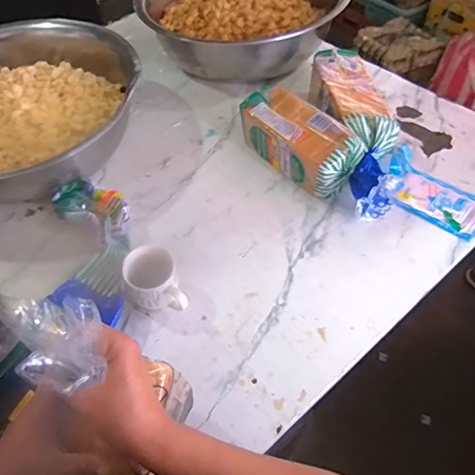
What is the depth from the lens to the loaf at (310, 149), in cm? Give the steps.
Edge pixels: (241, 104), (394, 147)
True size parallel to the image plane: about 32.3 cm
Size in pixels = sqrt((394 - 241)^2 + (147 - 104)^2) = 159 px
Focal length: about 430 px
Distance from the camera = focal length * true size / size in pixels = 430 * 32.3 / 159 = 87.4 cm
